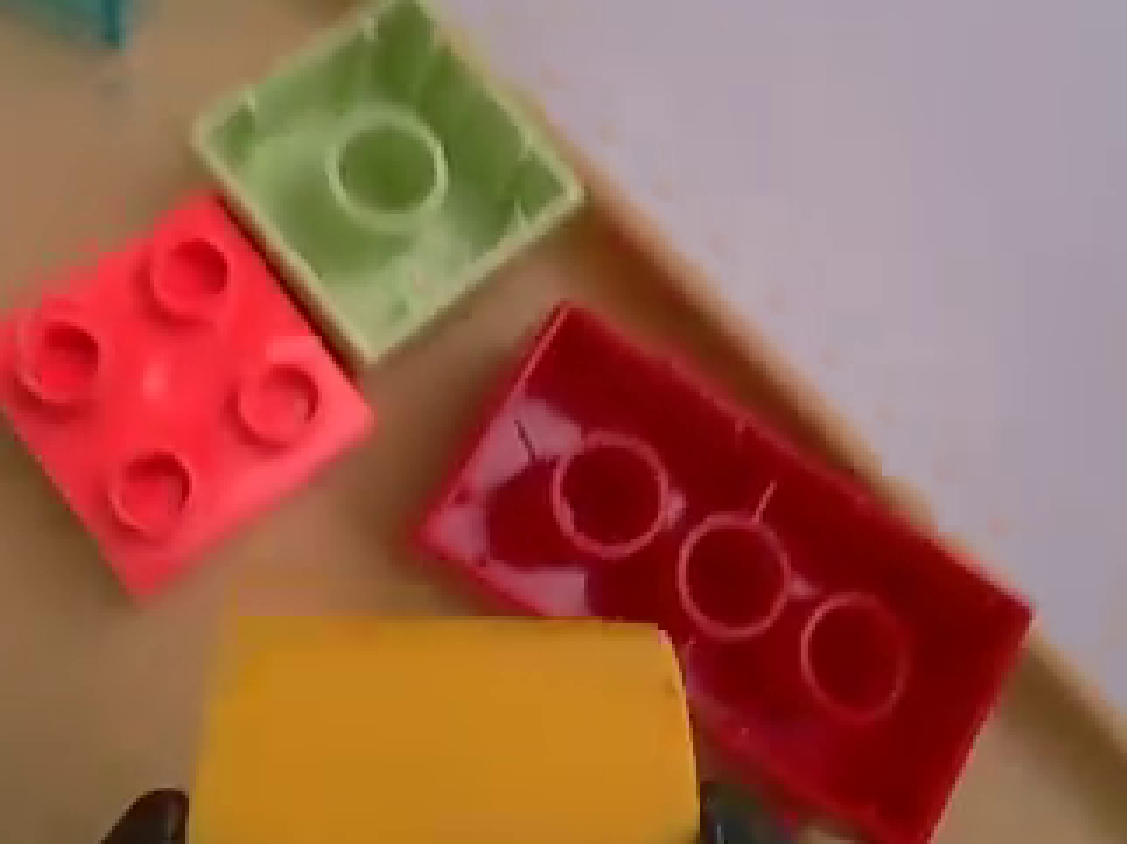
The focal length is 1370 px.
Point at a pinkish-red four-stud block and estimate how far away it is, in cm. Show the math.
Pixel: (173, 390)
Edge pixels: (48, 478), (293, 298)
Span in the image = sqrt((293 - 48)**2 + (478 - 298)**2) = 304 px
Real span ~ 3.2 cm
Depth = focal length * real span / span in the image = 1370 * 3.2 / 304 = 14.4 cm
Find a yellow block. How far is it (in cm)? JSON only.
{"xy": [442, 821], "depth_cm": 8.5}
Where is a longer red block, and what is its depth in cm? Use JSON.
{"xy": [722, 558], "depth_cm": 15.4}
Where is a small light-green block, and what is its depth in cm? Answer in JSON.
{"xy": [390, 173], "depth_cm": 15.8}
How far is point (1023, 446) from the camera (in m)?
0.188
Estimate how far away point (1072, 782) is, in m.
0.176
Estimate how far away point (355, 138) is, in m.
0.153
